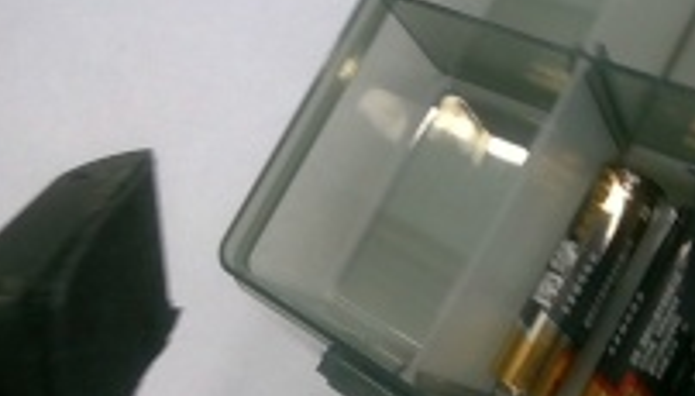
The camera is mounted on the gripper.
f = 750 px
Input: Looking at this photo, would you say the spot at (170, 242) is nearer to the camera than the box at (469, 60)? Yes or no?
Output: no
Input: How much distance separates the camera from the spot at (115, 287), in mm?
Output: I'd say 83 mm.
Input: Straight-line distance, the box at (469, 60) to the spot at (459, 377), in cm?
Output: Just about 6.8 cm.
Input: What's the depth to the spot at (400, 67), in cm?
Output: Approximately 17.0 cm.
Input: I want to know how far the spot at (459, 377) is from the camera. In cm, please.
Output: 13.6 cm from the camera.
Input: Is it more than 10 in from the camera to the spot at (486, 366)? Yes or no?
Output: no
